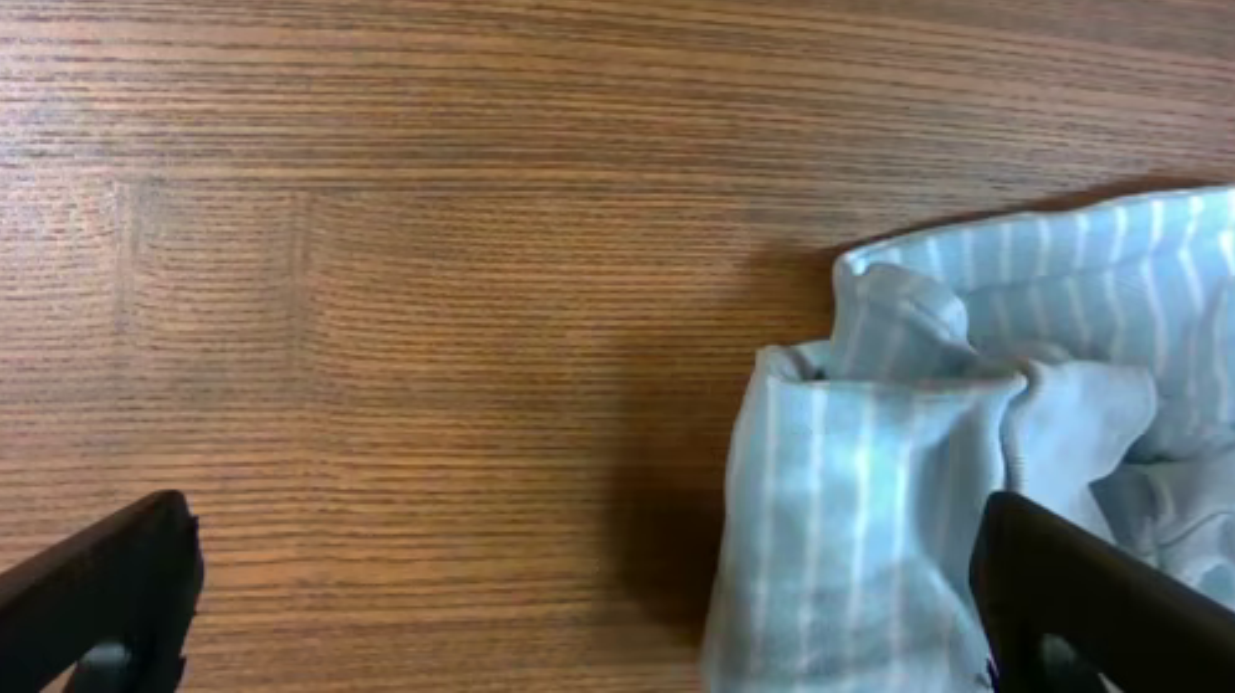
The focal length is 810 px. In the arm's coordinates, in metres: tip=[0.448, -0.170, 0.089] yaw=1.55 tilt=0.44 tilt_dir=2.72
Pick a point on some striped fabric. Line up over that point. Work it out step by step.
Striped fabric: pixel (1179, 306)
Where the gripper would land: (514, 367)
Offset right in the picture ≈ 0.175 m
Offset up in the picture ≈ 0.014 m
Picture right, in the arm's axes = (cos(yaw), sin(yaw)) = (cos(1.55), sin(1.55)) = (0.021, 1.000)
Picture up, in the arm's axes = (-sin(yaw), cos(yaw)) = (-1.000, 0.021)
Move = offset right · picture right + offset up · picture up = 0.175 · (0.021, 1.000) + 0.014 · (-1.000, 0.021) = (-0.010, 0.175) m
Target = tip + move = (0.448, -0.170) + (-0.010, 0.175) = (0.438, 0.005) m
Distance to move = √((-0.010)² + 0.175²) = 0.175 m
Already lined up (within 0.02 m)? 0.175 ≥ 0.02, so no
